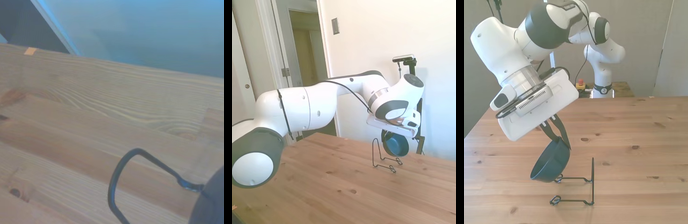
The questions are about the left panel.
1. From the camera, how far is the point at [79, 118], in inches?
16.5
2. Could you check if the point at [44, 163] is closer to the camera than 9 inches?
no
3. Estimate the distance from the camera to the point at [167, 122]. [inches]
14.2
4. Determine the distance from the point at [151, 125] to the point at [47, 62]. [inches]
9.2
